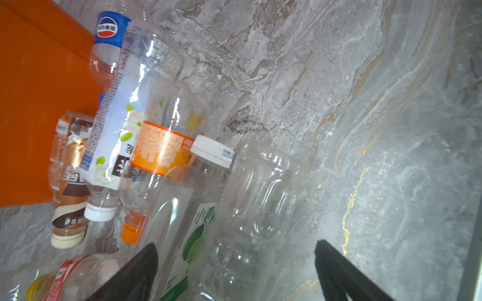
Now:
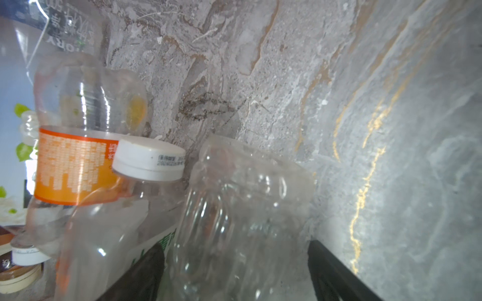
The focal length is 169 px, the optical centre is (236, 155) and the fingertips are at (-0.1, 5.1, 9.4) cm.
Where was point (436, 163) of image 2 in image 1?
[401, 181]
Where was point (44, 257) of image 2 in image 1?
[108, 217]
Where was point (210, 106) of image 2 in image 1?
[250, 125]
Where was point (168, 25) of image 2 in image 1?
[227, 68]
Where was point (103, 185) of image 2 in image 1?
[177, 164]
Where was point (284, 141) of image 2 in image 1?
[301, 155]
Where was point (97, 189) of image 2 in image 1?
[175, 166]
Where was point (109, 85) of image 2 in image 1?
[192, 102]
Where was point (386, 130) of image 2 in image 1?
[370, 156]
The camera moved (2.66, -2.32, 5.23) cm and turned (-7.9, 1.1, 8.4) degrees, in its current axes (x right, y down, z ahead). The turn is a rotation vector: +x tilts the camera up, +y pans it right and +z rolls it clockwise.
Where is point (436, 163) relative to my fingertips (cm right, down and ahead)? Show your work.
In image 1: (401, 181)
Lens distortion: small
Without the rotation = (401, 181) rotated by (7.9, -1.1, -8.4) degrees = (395, 134)
Disparity in x = 395 - 436 = -41 px
Pixels from centre = 395 - 236 = 159 px
Depth = (focal length × move right - pixels from centre × move ahead) / disparity = (169 × 2.66 - 159 × 5.23) / (-41) = (449.54 - 831.57) / (-41) = -382.03 / (-41) = 9.3 cm
Right of the camera = (x - centre x) × depth / focal length = (436 - 236) × 9.3 / 169 = 11.0 cm
Down from the camera = (y - centre y) × depth / focal length = (163 - 155) × 9.3 / 169 = 0.4 cm
From the fingertips = (right, down, depth) - fingertips = (11.0, 0.4, 9.3) - (-0.1, 5.1, 9.4) = (11.1, -4.7, -0.1) cm
Between the fingers? no
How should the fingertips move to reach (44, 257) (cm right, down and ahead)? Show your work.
In image 1: (108, 217)
Lens distortion: small
Without the rotation = (108, 217) rotated by (7.9, -1.1, -8.4) degrees = (117, 210)
Disparity in x = 117 - 44 = 73 px
Pixels from centre = 117 - 236 = -119 px
Depth = (focal length × move right - pixels from centre × move ahead) / disparity = (169 × 2.66 - (-119) × 5.23) / 73 = (449.54 - (-622.37)) / 73 = 1071.91 / 73 = 14.7 cm
Right of the camera ≈ -16.8 cm
Down from the camera ≈ 8.4 cm
From the fingertips = (right, down, depth) - fingertips = (-16.8, 8.4, 14.7) - (-0.1, 5.1, 9.4) = (-16.7, 3.3, 5.3) cm
Between the fingers? no
